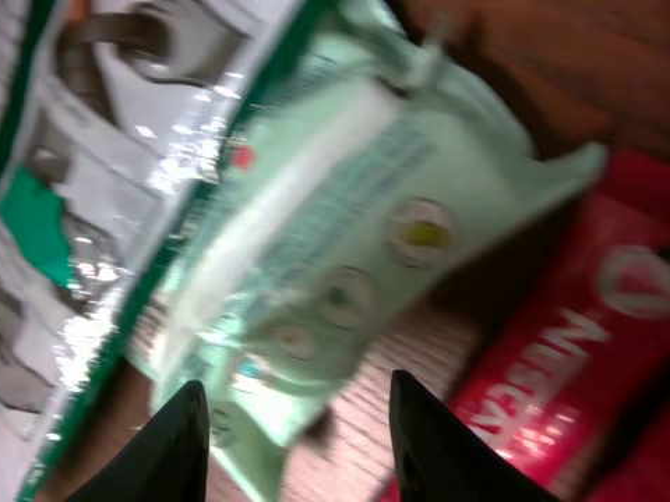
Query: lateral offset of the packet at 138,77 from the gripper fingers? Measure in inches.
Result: Should be 1.4 inches left.
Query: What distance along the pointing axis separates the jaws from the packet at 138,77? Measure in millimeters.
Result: About 39 millimeters, forward only.
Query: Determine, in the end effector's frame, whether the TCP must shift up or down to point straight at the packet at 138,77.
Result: Shift up.
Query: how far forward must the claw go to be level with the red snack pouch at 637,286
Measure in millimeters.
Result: Estimated 7 millimeters.
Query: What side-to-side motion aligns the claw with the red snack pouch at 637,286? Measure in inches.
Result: Best guess: 2.7 inches right.
